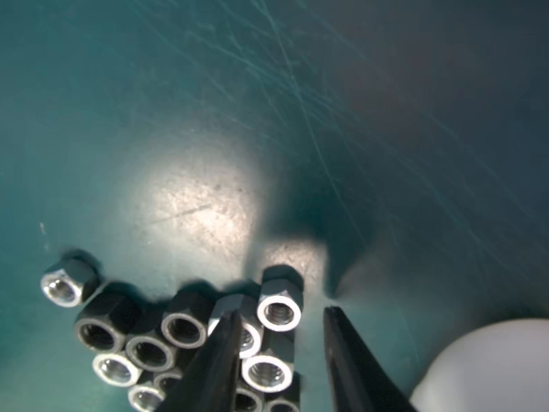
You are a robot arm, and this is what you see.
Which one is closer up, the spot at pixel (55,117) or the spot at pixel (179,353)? spot at pixel (55,117)
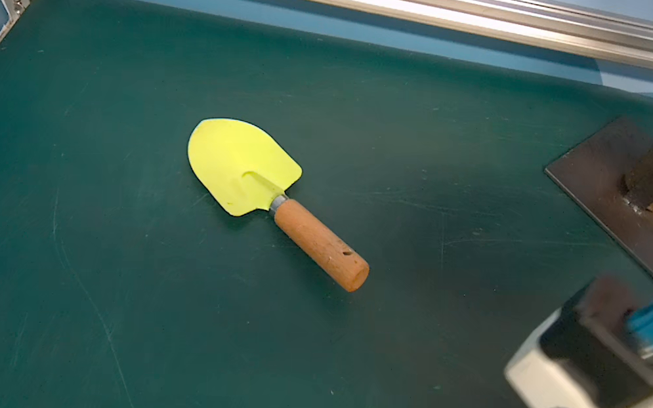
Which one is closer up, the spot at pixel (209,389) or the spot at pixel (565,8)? spot at pixel (209,389)
